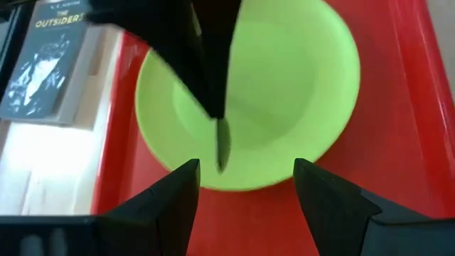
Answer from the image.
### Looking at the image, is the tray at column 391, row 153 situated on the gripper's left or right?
right

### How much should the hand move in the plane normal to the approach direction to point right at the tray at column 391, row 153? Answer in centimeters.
14 right, 4 down

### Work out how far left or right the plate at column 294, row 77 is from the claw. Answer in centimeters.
6 right

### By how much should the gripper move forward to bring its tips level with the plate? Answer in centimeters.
16

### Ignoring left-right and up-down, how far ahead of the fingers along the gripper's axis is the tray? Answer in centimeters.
10

